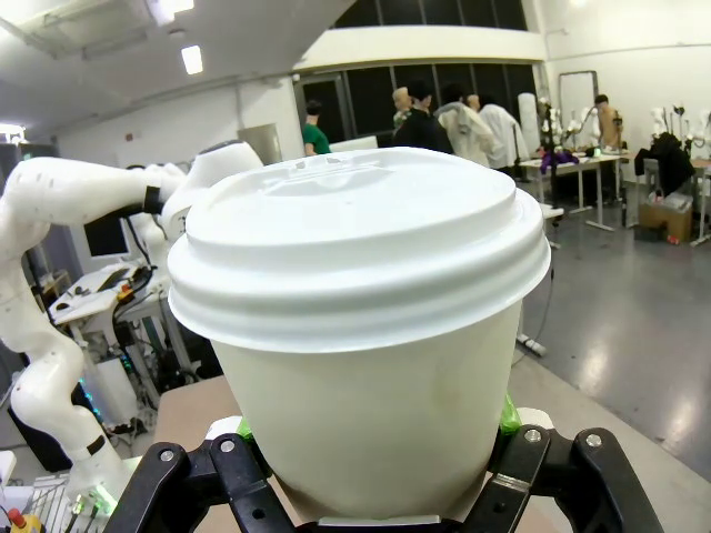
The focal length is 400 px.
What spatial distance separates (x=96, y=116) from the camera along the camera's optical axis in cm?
496.7

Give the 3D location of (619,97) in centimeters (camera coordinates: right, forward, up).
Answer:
(407.0, 487.6, 274.5)

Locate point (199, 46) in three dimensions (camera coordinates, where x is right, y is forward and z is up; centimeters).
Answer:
(-158.0, 341.7, 231.0)

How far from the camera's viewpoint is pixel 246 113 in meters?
5.863

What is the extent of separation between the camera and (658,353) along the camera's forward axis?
1.889 metres

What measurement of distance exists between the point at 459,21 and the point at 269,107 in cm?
377.2

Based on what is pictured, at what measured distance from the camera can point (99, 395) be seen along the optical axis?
1947 millimetres

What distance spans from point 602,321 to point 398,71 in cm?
561.0

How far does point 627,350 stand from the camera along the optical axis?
2024mm

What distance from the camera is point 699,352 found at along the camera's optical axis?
1.755 meters

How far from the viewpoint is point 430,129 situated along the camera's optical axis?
298.9 cm

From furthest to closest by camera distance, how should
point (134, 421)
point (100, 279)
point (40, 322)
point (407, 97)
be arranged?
point (407, 97) > point (100, 279) > point (134, 421) > point (40, 322)

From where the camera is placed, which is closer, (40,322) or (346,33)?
(40,322)

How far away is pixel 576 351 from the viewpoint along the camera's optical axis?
2157mm

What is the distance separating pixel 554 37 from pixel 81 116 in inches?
311.16

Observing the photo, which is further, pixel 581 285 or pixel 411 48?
pixel 411 48

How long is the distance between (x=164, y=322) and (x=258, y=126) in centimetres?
469.2

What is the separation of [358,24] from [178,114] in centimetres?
325.1

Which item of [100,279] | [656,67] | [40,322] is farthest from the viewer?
[656,67]

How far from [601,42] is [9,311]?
7.241m

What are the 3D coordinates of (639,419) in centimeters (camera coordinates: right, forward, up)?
(135.4, 150.6, -69.0)

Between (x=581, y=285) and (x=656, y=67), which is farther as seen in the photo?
(x=656, y=67)

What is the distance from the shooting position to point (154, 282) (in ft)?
7.103
